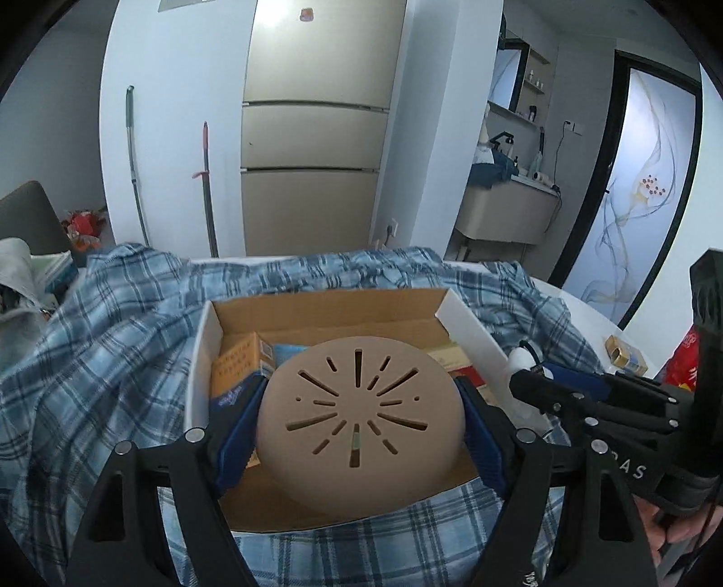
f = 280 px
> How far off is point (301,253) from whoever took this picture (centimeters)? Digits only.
111.7
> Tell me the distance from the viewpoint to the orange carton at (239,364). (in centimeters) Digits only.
17.0
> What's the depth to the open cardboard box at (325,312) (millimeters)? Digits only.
256
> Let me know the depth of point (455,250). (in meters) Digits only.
1.948
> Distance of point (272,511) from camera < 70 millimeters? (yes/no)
no
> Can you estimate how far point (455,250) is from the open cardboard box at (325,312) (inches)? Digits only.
74.2
